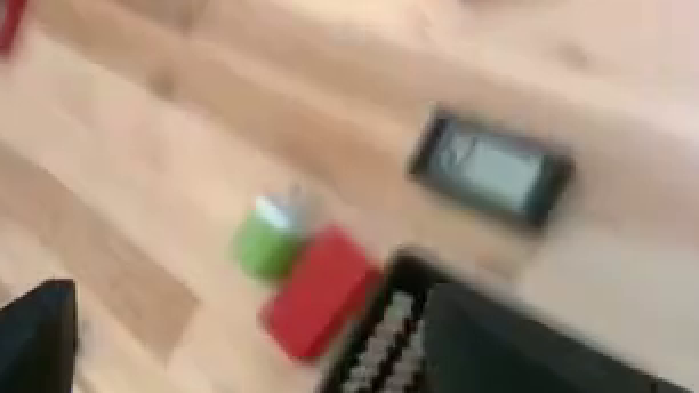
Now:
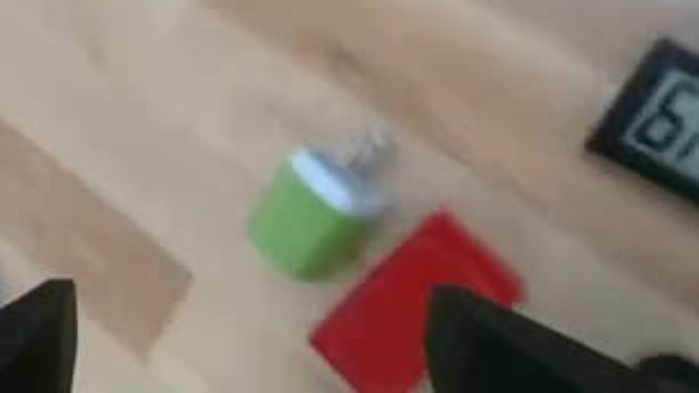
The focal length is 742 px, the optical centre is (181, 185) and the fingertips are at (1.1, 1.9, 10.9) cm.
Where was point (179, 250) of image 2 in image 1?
[193, 284]
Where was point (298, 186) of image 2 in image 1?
[257, 217]
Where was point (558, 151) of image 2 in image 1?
[403, 185]
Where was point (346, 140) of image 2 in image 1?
[287, 191]
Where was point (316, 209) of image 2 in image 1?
[267, 230]
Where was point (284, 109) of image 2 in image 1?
[261, 184]
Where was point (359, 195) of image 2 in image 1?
[294, 221]
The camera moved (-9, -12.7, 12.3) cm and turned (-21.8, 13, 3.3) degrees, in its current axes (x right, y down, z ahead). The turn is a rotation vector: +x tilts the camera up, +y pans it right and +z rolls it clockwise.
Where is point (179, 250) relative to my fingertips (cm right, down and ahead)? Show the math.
Same point in image 1: (193, 284)
Lens distortion: small
With the camera's turn undone = (193, 284) rotated by (21.8, -13, -3.3) degrees = (16, -1)
Parallax in y = -1 − 250 = -251 px
Pixels from centre = -1 − 185 = -186 px
Depth = (focal length × move down − pixels from centre × move ahead) / parallax = (742 × (-12.7) − (-186) × 12.3) / (-251) = (-9423.4 − (-2287.8)) / (-251) = -7135.6 / (-251) = 28.4 cm
Right of the camera = (x − centre x) × depth / focal length = (179 − 181) × 28.4 / 742 = -0.1 cm
Down from the camera = (y − centre y) × depth / focal length = (250 − 185) × 28.4 / 742 = 2.5 cm
From the fingertips = (right, down, depth) − fingertips = (-0.1, 2.5, 28.4) − (1.1, 1.9, 10.9) = (-1.2, 0.6, 17.5) cm
Would the fingertips close on that exact spot? no
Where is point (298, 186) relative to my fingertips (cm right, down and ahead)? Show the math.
Same point in image 1: (257, 217)
Lens distortion: small
With the camera's turn undone = (257, 217) rotated by (21.8, -13, -3.3) degrees = (79, -76)
Parallax in y = -76 − 186 = -262 px
Pixels from centre = -76 − 185 = -261 px
Depth = (focal length × move down − pixels from centre × move ahead) / parallax = (742 × (-12.7) − (-261) × 12.3) / (-262) = (-9423.4 − (-3210.3)) / (-262) = -6213.1 / (-262) = 23.7 cm
Right of the camera = (x − centre x) × depth / focal length = (298 − 181) × 23.7 / 742 = 3.7 cm
Down from the camera = (y − centre y) × depth / focal length = (186 − 185) × 23.7 / 742 = 0.0 cm
From the fingertips = (right, down, depth) − fingertips = (3.7, 0.0, 23.7) − (1.1, 1.9, 10.9) = (2.6, -1.9, 12.8) cm
Would the fingertips close on that exact spot? no
